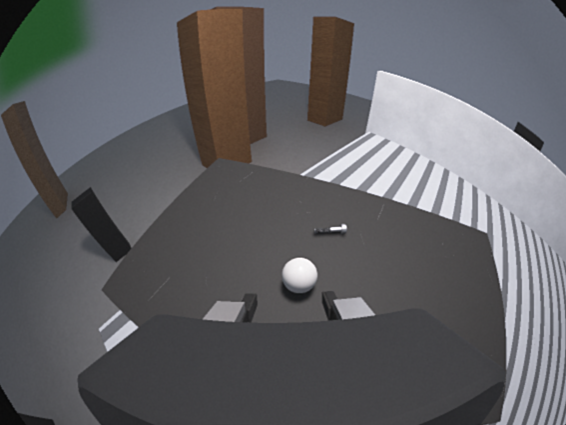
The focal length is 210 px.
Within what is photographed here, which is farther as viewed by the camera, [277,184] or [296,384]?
[277,184]

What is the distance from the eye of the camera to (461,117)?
0.367m

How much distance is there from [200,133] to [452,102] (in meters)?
1.738

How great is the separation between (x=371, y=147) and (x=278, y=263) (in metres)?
0.430

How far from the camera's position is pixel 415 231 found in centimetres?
31.5

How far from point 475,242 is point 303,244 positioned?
351mm

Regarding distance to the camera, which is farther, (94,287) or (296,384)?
(94,287)

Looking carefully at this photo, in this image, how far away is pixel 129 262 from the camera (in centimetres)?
27.8

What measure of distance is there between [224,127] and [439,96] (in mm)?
1477

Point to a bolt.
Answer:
[331,229]

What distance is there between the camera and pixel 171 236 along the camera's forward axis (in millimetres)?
316

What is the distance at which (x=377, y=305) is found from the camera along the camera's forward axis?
0.231 m

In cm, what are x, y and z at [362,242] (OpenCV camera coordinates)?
(12.2, 4.6, 30.3)

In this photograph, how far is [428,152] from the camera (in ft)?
1.622

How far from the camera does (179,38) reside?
107.5 centimetres

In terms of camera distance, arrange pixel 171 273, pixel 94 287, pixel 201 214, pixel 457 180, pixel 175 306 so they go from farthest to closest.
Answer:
pixel 94 287 > pixel 457 180 > pixel 201 214 > pixel 171 273 > pixel 175 306

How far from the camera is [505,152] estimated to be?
30.7 cm

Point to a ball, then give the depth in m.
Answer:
(299, 275), 0.225 m

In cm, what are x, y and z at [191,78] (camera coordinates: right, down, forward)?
(-70.1, -100.5, 125.8)
